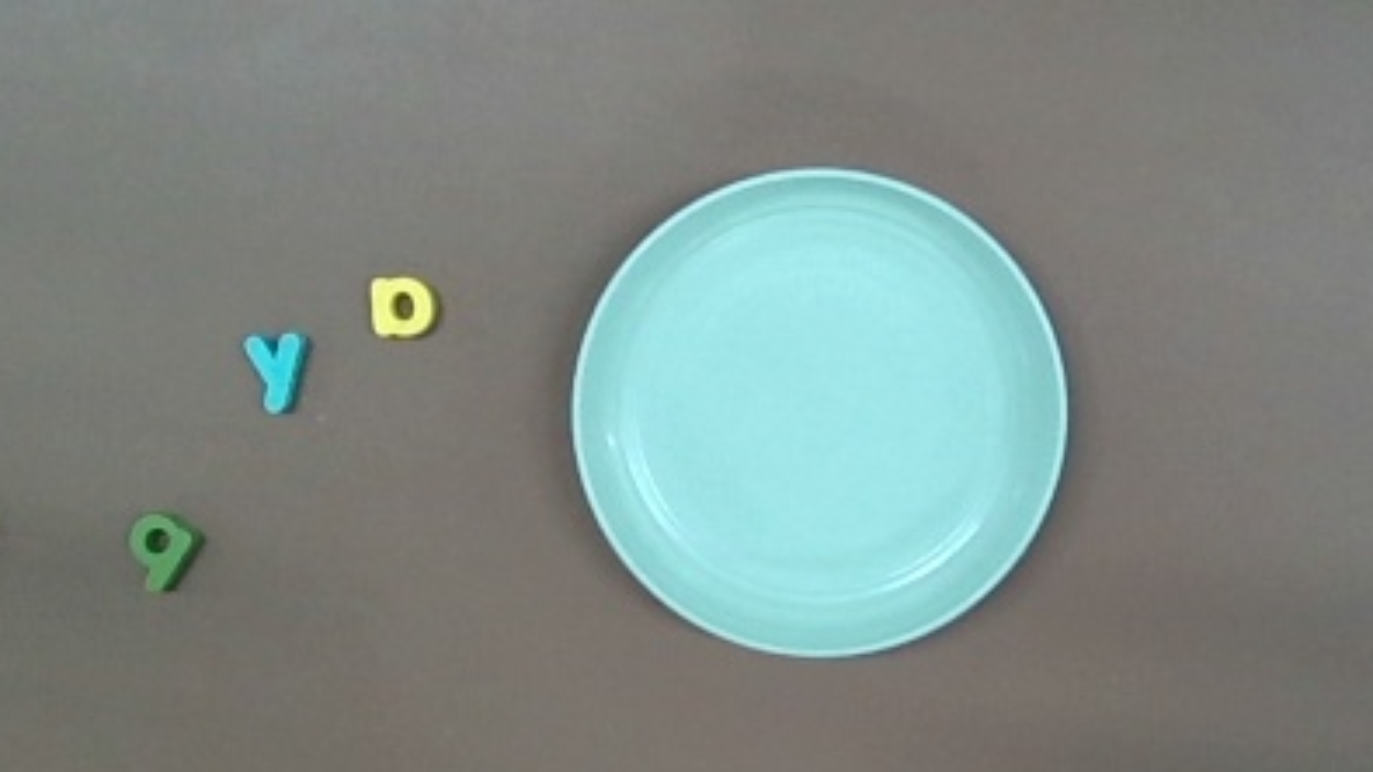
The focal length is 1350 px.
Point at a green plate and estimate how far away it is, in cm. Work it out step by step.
Pixel: (818, 412)
Edge pixels: (571, 413), (1068, 413)
Apparent size = 1068 - 571 = 497 px
True size ≈ 20.0 cm
Distance = focal length * true size / apparent size = 1350 * 20.0 / 497 = 54.3 cm
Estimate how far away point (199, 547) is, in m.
0.583
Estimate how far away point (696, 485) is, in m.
0.565
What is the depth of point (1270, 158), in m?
0.545
